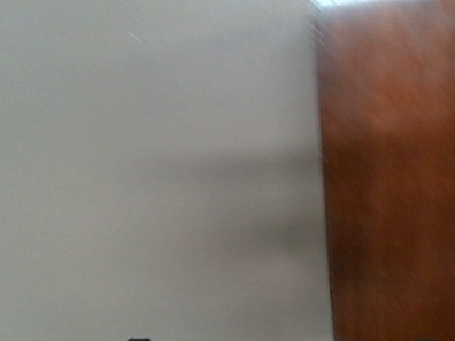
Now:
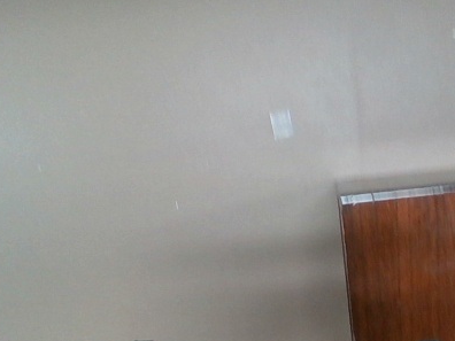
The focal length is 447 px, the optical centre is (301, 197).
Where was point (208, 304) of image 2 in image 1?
[175, 149]
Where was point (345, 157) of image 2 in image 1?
out of view
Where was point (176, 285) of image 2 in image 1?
[139, 128]
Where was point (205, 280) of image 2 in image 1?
[170, 123]
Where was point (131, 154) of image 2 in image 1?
out of view
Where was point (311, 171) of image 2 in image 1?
[285, 1]
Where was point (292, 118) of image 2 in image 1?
out of view
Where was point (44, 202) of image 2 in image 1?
out of view
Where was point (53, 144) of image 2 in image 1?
out of view
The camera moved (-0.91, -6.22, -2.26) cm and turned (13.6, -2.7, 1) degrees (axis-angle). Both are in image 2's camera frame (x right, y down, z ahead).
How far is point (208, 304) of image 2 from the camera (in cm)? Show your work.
Same point in image 1: (175, 149)
Lens distortion: small
Without the rotation = (175, 149) rotated by (-13.6, 2.7, -1) degrees = (197, 258)
Disparity in y = 258 - 304 = -46 px
Pixels from centre = 258 - 197 = 61 px
Depth = (focal length * move down - pixels from centre * move ahead) / disparity = (447 * (-6.22) - 61 * (-2.26)) / (-46) = (-2780.34 - (-137.86)) / (-46) = -2642.48 / (-46) = 57.4 cm
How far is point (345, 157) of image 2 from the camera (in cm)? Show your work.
Same point in image 1: out of view, so can't triangulate
Depth: about 54.0 cm
